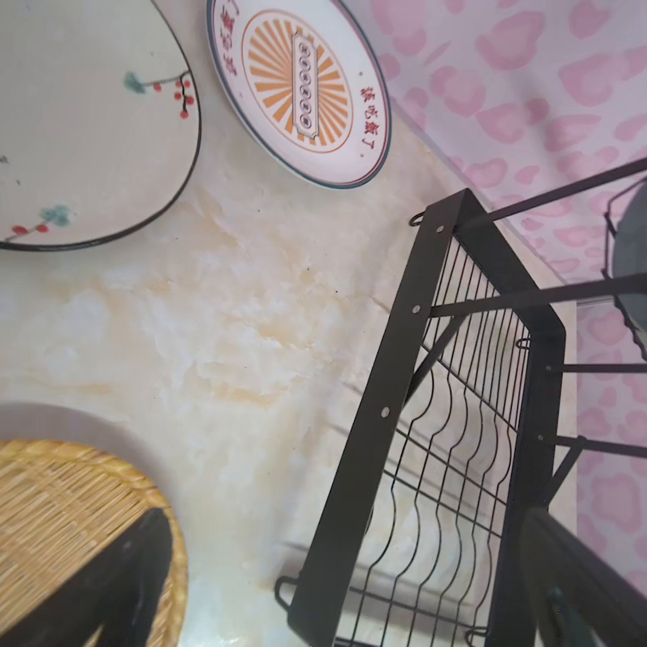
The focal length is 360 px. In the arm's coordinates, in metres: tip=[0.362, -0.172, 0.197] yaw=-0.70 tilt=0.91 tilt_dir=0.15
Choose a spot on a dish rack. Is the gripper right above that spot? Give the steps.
Dish rack: at (412, 576)
Going straight down, the gripper lands at: (150, 447)
Gap right in the picture ≈ 0.253 m
Gap up in the picture ≈ -0.142 m
Picture right, in the arm's axes = (cos(yaw), sin(yaw)) = (cos(-0.70), sin(-0.70)) = (0.765, -0.644)
Picture up, in the arm's axes = (-sin(yaw), cos(yaw)) = (0.644, 0.765)
Move = gap right × picture right + gap up × picture up = 0.253 × (0.765, -0.644) + (-0.142) × (0.644, 0.765) = (0.102, -0.272) m
Target = tip + move = (0.362, -0.172) + (0.102, -0.272) = (0.464, -0.444) m
Distance to move = √(0.102² + (-0.272)²) = 0.290 m
Lined up (within 0.02 m)? 0.290 ≥ 0.02, so no
